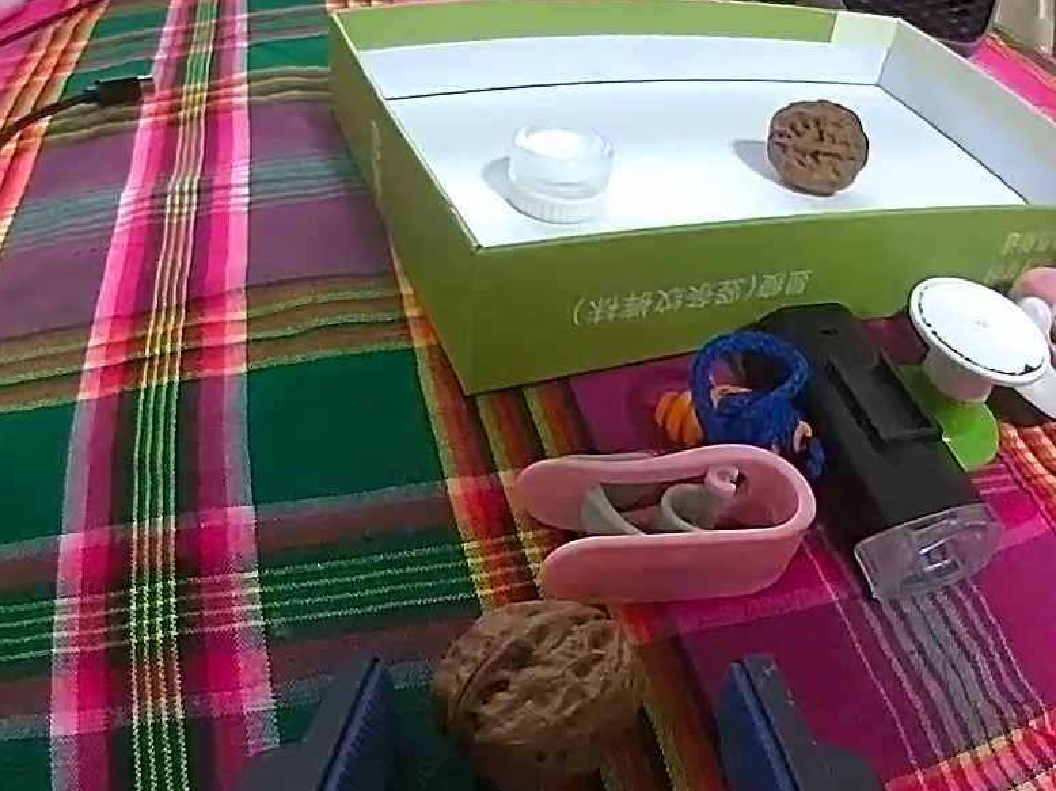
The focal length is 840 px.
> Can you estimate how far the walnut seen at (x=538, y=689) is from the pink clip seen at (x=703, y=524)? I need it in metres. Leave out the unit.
0.050
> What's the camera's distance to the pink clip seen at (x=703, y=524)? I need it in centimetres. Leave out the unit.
14.3
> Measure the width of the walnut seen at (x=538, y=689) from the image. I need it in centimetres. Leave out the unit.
2.8
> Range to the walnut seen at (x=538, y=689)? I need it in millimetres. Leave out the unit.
107
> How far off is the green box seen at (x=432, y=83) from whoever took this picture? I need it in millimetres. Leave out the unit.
257
